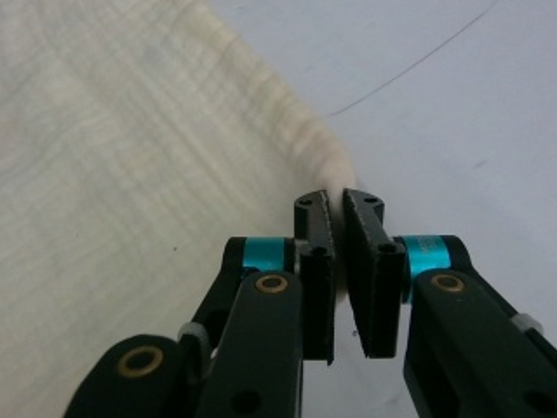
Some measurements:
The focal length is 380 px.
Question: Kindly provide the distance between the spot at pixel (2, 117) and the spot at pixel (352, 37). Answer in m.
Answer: They're about 0.169 m apart.

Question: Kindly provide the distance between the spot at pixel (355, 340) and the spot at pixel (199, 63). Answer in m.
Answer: They're about 0.142 m apart.

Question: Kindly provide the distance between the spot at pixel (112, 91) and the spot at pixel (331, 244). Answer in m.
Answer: They're about 0.147 m apart.

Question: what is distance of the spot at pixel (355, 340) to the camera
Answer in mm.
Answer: About 133 mm from the camera.

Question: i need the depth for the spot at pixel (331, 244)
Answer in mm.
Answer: It's about 81 mm away.

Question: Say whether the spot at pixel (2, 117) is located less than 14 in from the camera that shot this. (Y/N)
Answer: Y.

